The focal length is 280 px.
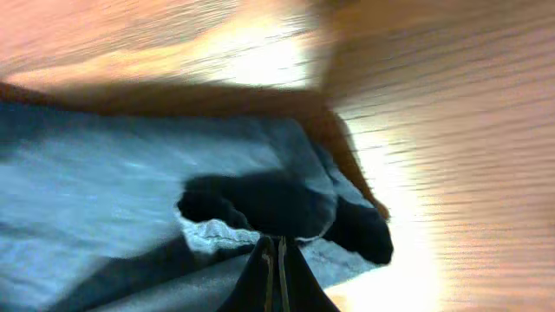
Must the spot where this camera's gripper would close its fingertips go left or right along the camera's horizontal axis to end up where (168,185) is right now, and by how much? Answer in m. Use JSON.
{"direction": "left", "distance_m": 0.053}

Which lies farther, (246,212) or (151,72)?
(246,212)

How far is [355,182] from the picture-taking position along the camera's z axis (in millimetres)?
123

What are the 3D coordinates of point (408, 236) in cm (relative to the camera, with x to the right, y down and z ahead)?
(6.6, 4.0, 13.8)

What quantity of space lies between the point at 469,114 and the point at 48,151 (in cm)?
18.6

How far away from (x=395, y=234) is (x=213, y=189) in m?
0.092

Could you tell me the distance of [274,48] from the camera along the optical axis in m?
0.094

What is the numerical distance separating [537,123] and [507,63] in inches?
1.02

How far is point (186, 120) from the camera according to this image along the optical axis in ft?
0.387

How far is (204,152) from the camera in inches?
4.78

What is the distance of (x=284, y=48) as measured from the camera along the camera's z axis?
9.3cm

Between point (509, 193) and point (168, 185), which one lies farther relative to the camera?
point (168, 185)

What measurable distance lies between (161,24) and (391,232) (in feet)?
0.441

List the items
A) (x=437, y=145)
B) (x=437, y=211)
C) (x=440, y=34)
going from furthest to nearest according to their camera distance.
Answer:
(x=437, y=211) → (x=437, y=145) → (x=440, y=34)

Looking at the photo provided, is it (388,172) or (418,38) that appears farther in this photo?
(388,172)

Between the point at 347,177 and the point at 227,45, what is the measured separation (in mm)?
72

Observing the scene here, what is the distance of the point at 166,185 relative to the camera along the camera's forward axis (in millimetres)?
140

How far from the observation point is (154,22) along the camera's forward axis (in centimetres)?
9.6

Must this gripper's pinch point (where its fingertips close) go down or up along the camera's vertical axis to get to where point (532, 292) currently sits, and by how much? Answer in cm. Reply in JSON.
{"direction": "down", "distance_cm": 3.7}

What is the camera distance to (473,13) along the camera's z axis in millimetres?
77

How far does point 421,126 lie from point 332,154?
0.034 metres

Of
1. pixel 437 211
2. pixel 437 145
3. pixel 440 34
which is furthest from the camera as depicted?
pixel 437 211

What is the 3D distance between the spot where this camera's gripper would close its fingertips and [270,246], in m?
0.014

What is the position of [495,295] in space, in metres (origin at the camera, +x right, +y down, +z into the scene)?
(0.122, 0.078, 0.154)

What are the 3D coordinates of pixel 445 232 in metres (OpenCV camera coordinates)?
(0.081, 0.037, 0.132)

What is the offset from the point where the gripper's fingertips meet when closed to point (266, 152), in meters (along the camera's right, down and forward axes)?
(-0.003, -0.036, 0.020)

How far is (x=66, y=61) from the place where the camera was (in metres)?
0.112
